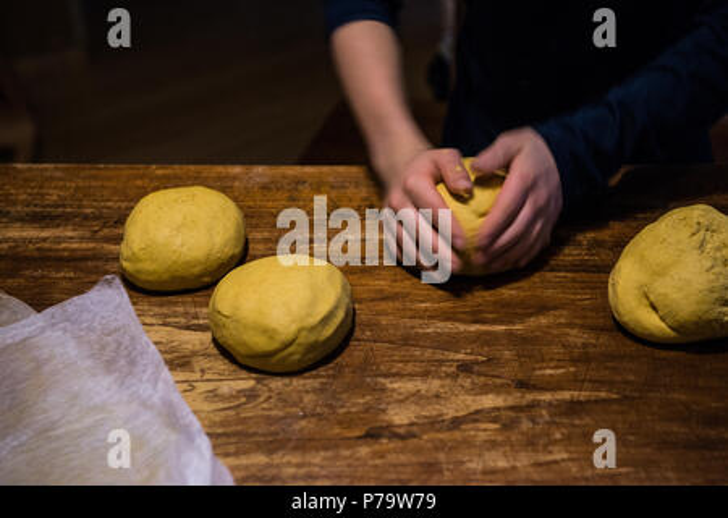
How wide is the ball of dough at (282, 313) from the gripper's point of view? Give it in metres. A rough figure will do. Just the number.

0.12

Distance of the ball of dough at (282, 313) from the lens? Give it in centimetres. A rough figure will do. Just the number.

71

